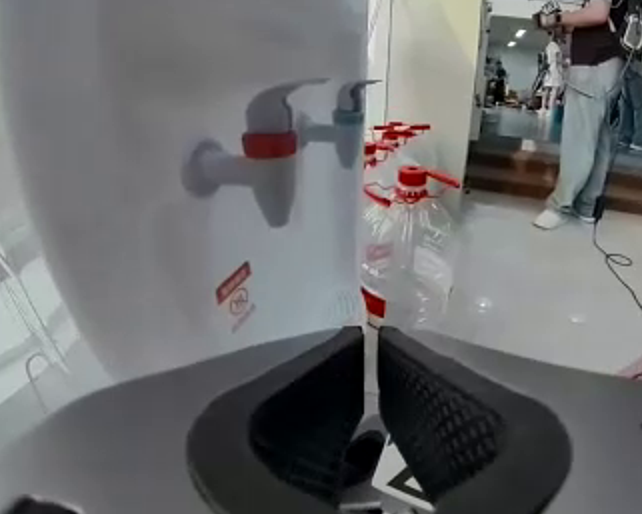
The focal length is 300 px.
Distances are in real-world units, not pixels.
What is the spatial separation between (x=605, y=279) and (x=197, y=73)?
1573 mm

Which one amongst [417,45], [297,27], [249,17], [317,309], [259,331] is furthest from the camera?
[417,45]

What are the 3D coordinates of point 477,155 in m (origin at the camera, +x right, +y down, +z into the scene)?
(1.164, -0.729, 1.969)

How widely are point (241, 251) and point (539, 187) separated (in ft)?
7.112

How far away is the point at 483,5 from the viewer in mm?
862

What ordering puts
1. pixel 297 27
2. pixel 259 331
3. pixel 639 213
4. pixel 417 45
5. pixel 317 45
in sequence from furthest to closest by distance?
pixel 639 213
pixel 417 45
pixel 259 331
pixel 317 45
pixel 297 27

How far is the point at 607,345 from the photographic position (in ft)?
2.534

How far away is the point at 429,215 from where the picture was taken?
0.647 m

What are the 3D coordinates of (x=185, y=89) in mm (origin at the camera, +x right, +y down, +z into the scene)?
(-65, -72, 120)

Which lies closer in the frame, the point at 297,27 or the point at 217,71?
the point at 217,71

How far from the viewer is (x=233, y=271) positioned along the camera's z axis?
194 mm

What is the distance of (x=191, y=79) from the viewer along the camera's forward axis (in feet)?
0.389

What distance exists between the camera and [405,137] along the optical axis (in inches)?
37.91

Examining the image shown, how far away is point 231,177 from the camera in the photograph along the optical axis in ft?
0.488

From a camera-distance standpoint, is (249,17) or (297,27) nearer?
(249,17)

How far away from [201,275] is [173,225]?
0.036 metres

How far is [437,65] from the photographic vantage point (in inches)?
43.01

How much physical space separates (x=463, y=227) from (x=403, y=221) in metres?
1.053

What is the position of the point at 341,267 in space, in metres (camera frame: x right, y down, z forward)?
(0.022, 0.012, 0.348)

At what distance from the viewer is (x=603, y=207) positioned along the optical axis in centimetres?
135.4

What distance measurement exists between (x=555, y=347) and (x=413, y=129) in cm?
98.1

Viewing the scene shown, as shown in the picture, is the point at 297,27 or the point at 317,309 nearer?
the point at 297,27

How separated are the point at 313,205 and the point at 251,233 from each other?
88mm
